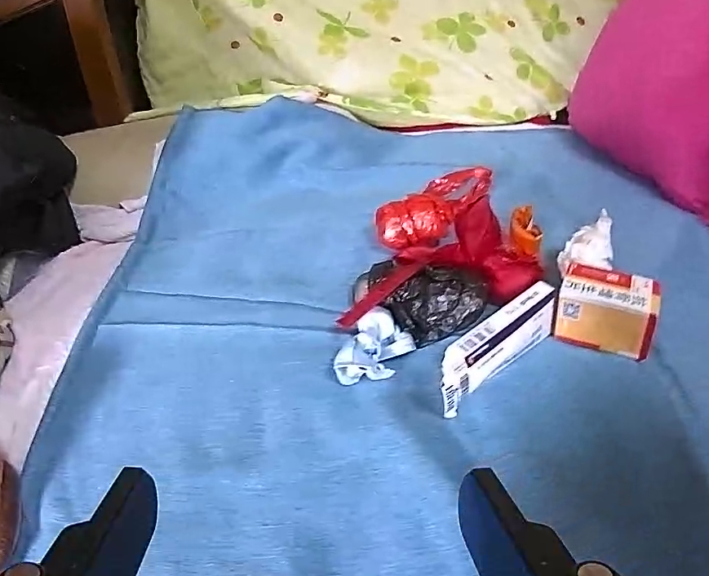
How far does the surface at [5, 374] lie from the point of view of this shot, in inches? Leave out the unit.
16
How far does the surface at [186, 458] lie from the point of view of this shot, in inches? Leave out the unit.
13
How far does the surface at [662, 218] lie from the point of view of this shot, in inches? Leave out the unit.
21
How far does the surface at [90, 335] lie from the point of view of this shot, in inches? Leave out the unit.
17
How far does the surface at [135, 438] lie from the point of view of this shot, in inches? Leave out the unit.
13
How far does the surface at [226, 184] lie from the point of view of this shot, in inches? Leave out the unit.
26
